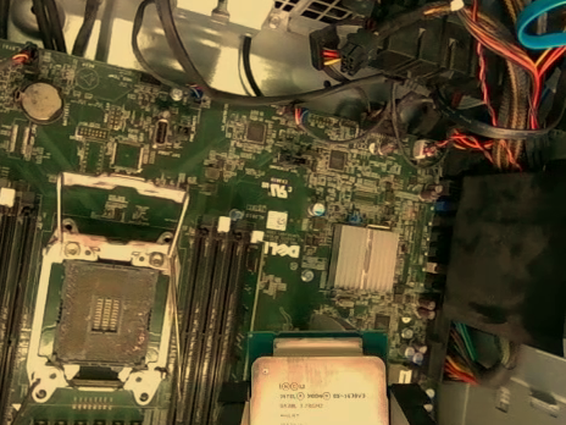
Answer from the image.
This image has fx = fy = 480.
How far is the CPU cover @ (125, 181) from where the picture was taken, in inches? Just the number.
11.1
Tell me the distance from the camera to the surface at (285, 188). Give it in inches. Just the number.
12.4
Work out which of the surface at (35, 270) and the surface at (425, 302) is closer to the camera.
surface at (35, 270)
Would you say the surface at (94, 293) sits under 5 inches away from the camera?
no
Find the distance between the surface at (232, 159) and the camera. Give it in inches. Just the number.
11.9
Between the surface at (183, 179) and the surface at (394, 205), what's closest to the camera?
surface at (183, 179)
